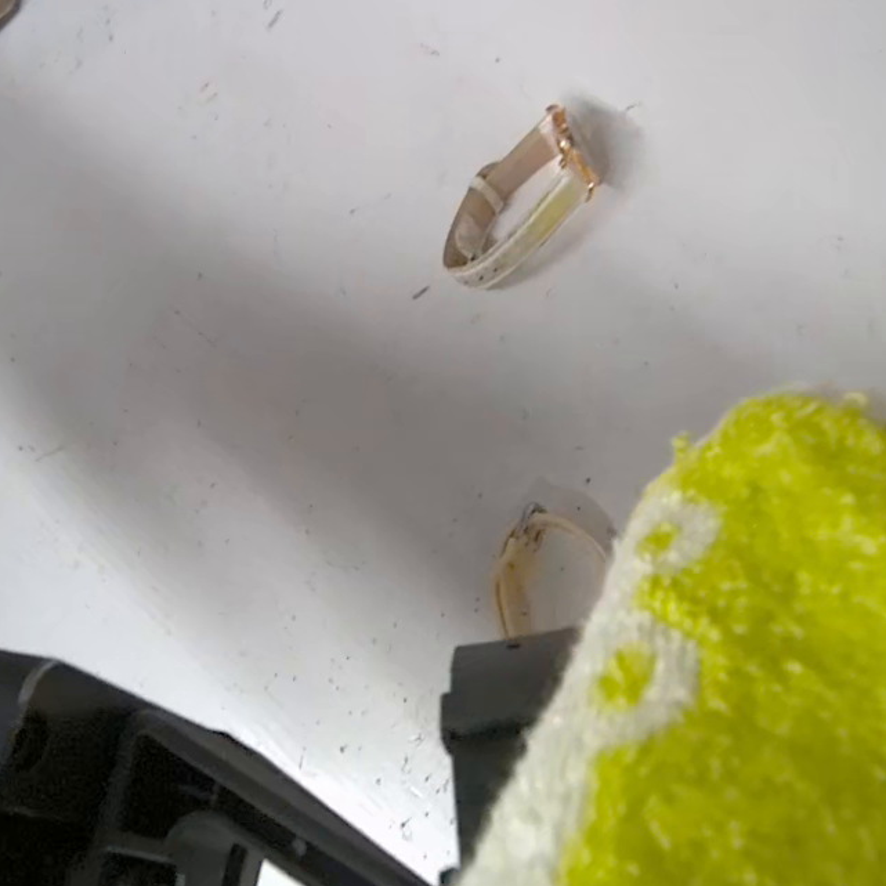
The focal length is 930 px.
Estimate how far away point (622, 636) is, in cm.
8.7
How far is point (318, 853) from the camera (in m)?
0.151
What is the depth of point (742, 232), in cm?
35.7
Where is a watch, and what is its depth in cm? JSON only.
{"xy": [520, 194], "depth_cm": 38.3}
